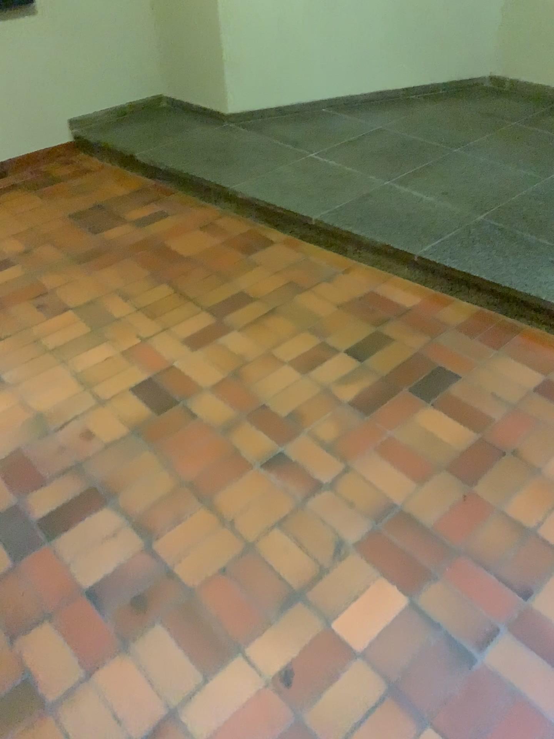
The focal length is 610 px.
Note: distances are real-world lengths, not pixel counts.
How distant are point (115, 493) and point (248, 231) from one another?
5.49 feet

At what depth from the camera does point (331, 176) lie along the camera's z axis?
3242 mm

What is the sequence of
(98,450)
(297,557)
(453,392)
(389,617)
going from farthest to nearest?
(453,392) > (98,450) > (297,557) > (389,617)

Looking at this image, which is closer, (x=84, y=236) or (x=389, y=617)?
(x=389, y=617)

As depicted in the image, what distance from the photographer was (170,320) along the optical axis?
2.57m

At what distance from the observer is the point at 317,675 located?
1446 mm

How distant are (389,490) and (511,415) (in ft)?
1.76

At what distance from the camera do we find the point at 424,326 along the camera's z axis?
8.10 ft

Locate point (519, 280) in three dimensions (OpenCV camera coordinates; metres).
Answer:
(0.96, -0.32, 2.43)

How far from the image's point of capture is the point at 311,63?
12.6 ft

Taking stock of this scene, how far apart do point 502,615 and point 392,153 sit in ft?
8.64

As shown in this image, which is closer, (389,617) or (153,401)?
(389,617)

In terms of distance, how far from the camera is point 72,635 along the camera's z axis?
154 cm

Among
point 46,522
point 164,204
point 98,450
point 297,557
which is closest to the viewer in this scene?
point 297,557

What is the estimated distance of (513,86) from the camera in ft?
13.6

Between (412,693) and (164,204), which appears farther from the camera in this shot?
(164,204)

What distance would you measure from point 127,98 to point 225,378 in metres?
2.63

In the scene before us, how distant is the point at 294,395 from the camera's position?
218cm

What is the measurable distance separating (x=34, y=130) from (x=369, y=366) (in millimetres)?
2708

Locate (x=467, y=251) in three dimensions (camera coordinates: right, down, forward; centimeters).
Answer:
(81, -47, 261)

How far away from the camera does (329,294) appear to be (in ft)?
8.74

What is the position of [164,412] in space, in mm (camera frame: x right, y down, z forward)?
(-388, 179, 2145)

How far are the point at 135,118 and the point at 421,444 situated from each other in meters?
3.08
